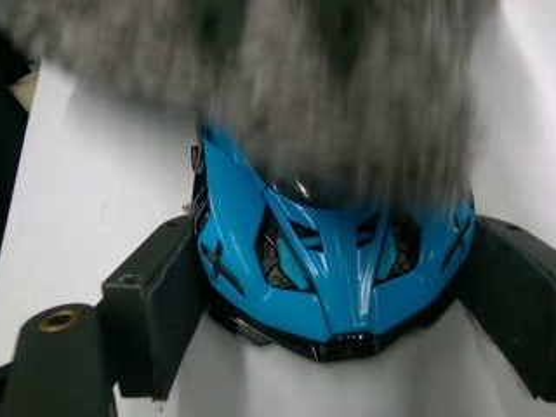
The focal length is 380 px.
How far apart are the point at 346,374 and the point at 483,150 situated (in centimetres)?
8.3

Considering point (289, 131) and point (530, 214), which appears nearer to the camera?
point (289, 131)

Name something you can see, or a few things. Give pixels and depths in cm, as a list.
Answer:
- blue toy car (330,252): 6.9 cm
- cloth (278,70): 6.6 cm

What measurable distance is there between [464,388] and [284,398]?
45 millimetres

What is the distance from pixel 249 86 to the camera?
0.221ft

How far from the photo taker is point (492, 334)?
0.075 meters

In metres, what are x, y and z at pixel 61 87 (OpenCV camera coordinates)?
(-0.078, -0.044, 0.140)

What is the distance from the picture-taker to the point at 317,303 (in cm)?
6.8

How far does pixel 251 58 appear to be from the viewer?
67mm

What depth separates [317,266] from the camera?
6.9 cm

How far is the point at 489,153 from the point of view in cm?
11.9

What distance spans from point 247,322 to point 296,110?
41 mm

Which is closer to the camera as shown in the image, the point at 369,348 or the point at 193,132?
the point at 369,348

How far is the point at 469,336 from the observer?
0.313 ft

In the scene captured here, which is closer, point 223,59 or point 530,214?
point 223,59

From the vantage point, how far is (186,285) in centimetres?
7.5

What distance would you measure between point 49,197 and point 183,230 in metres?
0.066

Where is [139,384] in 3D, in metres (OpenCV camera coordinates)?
(-0.023, 0.030, 0.064)
